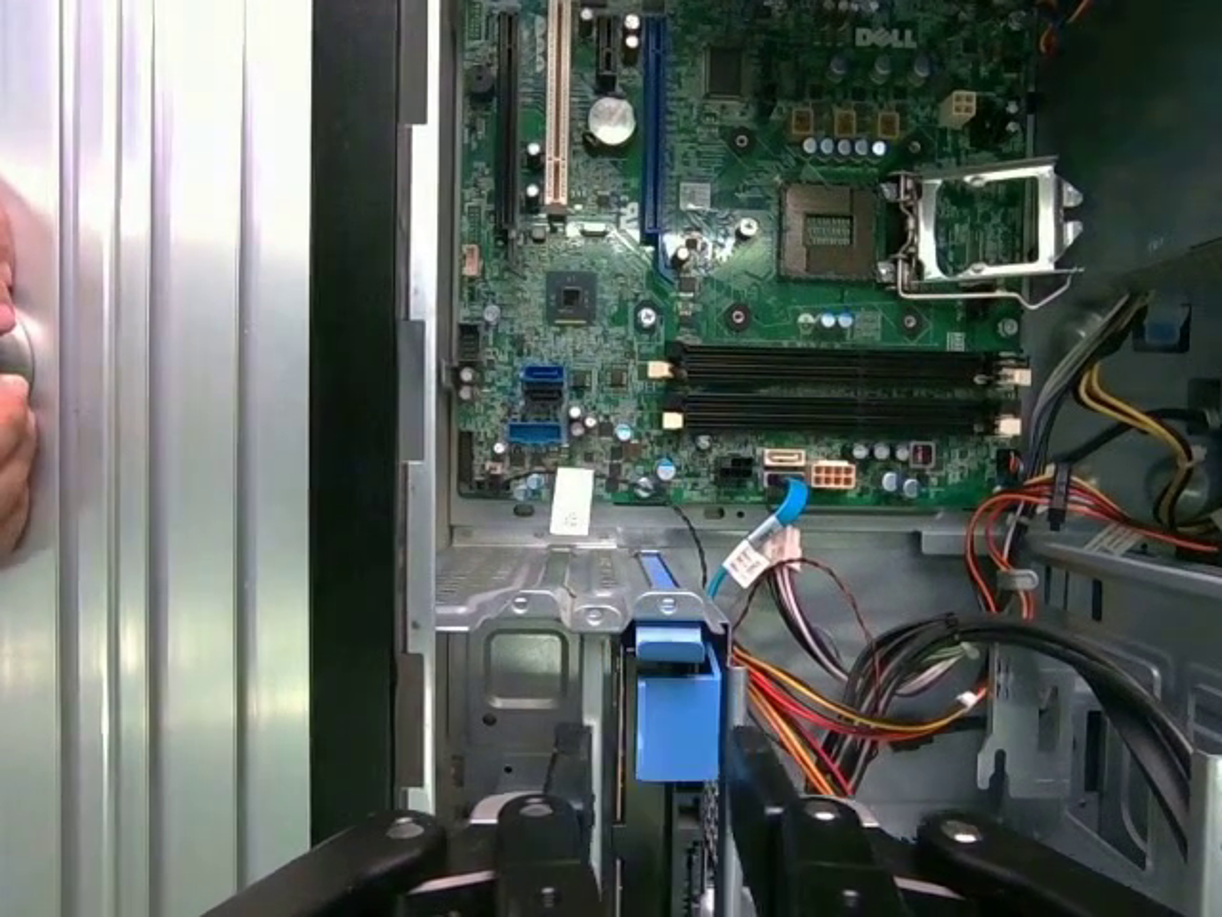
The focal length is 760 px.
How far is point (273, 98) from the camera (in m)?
0.333
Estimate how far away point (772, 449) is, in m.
0.321
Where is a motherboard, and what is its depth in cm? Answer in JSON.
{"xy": [701, 186], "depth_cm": 32.3}
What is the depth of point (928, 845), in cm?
10.4
